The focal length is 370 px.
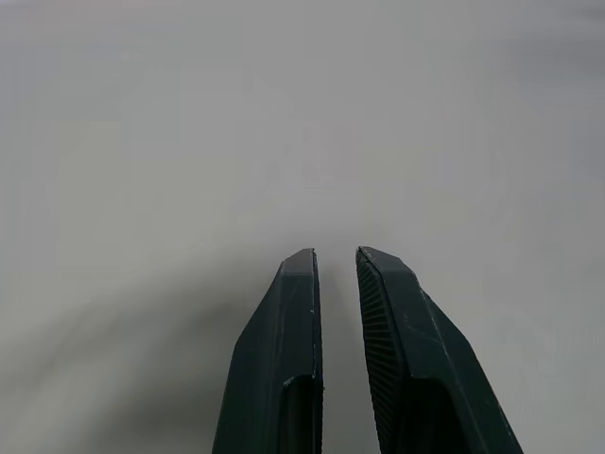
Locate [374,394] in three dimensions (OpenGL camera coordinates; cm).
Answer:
(1.4, -3.3, -7.3)

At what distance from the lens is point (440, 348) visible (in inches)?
2.42

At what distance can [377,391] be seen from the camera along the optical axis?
2.80 inches

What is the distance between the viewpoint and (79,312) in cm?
12.0

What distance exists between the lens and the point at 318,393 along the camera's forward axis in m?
0.060

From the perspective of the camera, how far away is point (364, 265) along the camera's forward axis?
3.36 inches

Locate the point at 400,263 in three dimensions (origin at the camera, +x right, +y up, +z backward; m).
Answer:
(0.021, -0.008, -0.082)

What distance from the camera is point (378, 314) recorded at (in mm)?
72

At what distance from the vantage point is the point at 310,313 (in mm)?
68

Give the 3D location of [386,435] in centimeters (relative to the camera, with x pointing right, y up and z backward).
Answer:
(1.5, -3.8, -6.7)

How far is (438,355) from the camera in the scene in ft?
0.198

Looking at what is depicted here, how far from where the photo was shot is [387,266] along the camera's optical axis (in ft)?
0.259
